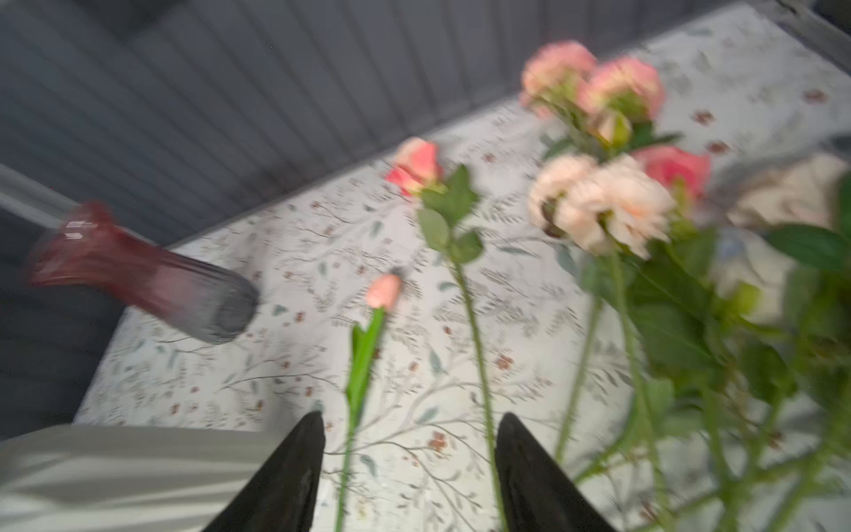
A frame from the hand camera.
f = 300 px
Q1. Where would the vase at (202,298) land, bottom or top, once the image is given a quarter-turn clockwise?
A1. top

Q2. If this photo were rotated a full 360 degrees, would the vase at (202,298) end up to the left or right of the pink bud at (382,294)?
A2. left

